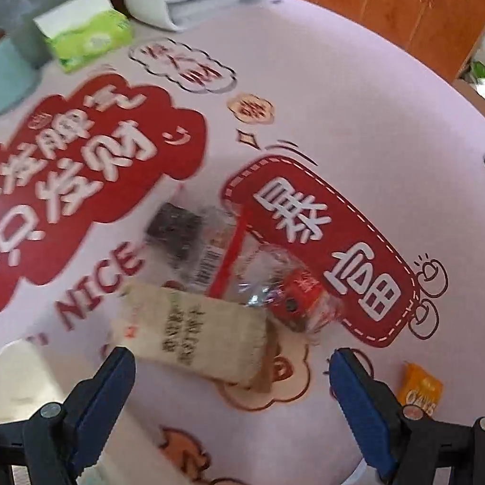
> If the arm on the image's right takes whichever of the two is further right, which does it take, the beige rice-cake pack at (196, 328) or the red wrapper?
the red wrapper
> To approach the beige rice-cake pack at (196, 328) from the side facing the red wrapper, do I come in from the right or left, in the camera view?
right
